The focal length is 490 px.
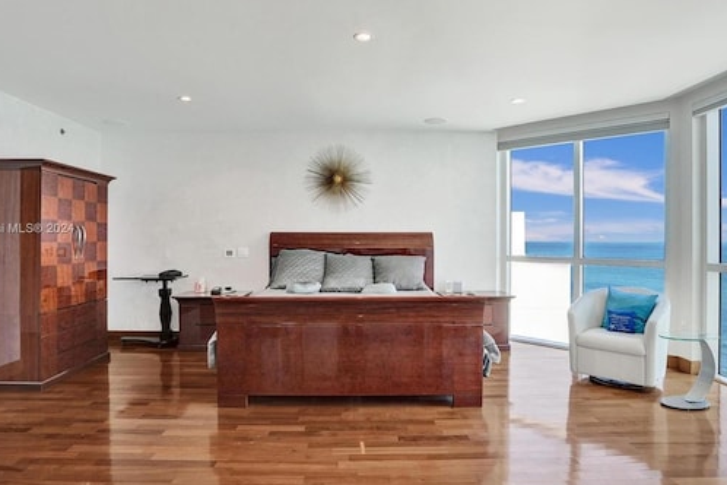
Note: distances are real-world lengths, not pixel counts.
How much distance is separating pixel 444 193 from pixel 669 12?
343cm

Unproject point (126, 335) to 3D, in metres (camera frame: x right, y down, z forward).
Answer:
(-2.85, 1.11, 5.91)

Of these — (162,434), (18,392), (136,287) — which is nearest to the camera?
(162,434)

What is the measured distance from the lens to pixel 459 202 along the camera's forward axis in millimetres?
6050

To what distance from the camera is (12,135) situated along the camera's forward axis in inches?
175

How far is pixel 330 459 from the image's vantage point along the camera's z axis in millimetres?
2785

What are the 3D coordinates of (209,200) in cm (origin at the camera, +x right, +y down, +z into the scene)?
(-188, -51, 598)

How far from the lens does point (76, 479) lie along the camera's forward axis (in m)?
2.54

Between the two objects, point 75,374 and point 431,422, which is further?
point 75,374

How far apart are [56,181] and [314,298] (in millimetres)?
2663

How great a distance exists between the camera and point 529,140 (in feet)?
18.9

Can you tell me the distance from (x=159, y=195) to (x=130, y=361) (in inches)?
79.7

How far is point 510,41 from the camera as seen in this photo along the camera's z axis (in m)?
3.16

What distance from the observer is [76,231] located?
15.3 ft

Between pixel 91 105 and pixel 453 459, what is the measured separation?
14.7 ft

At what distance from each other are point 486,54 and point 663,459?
2701 millimetres

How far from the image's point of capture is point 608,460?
279 centimetres

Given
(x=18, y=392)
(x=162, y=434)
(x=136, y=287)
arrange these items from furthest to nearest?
(x=136, y=287) → (x=18, y=392) → (x=162, y=434)

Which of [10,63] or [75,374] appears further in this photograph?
[75,374]

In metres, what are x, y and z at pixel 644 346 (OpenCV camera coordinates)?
(2.25, 0.83, 4.01)

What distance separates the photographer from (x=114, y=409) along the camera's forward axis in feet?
11.8

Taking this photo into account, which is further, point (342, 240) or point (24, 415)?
point (342, 240)

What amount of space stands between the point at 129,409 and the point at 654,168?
5.56 m
